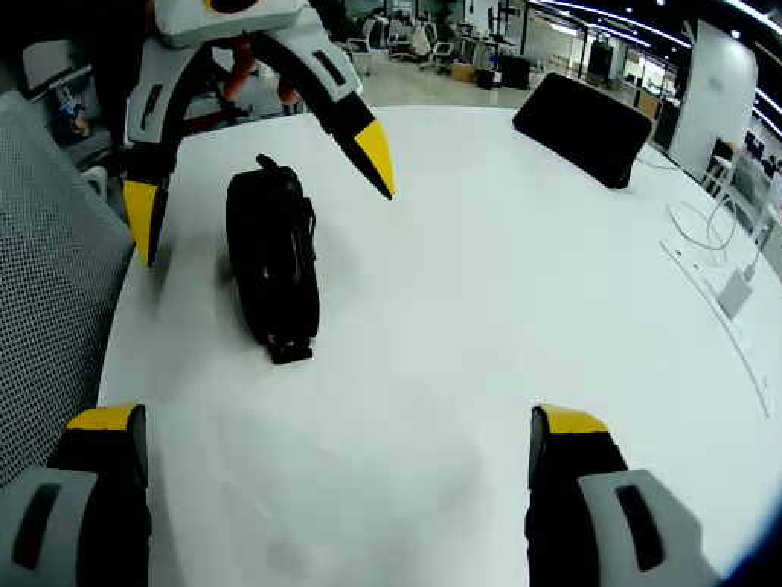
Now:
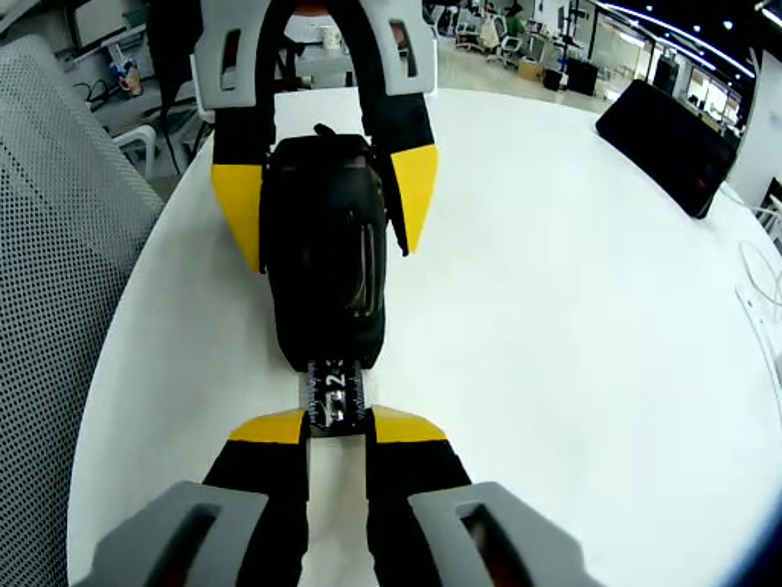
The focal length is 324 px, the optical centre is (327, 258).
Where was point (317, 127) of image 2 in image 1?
[259, 158]
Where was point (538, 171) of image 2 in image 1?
[456, 170]
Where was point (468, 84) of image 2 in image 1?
[403, 93]
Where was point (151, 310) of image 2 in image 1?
[142, 322]
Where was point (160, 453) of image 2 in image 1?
[168, 430]
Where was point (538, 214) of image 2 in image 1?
[455, 206]
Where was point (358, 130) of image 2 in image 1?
[296, 155]
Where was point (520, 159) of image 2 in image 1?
[439, 162]
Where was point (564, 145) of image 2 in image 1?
[483, 143]
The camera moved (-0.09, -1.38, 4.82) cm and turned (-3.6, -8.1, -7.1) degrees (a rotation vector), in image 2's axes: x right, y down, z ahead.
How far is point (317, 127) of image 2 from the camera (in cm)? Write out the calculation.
Match in image 1: (259, 158)
Lens distortion: too large to triangulate
Depth by eye ≈ 32.6 cm
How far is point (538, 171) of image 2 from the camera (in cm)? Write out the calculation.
Match in image 1: (456, 170)
Lens distortion: too large to triangulate
Depth by eye ≈ 25.9 cm
